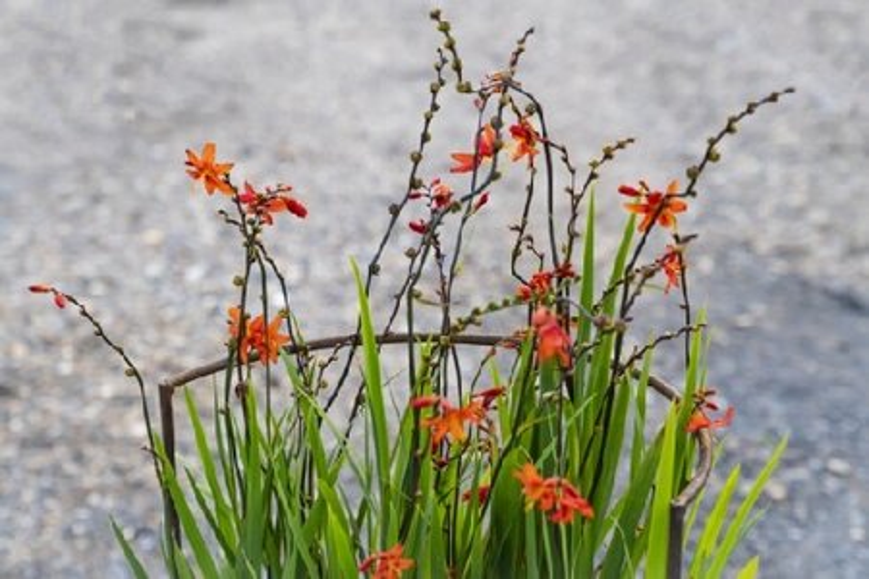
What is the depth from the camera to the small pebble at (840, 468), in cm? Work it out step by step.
Edges: (825, 467), (851, 467)
Actual size parallel to the image plane ≈ 2.5 cm
Apparent size = 851 - 825 = 26 px
Focal length ≈ 3350 px
Depth = focal length * actual size / apparent size = 3350 * 2.5 / 26 = 322.1 cm
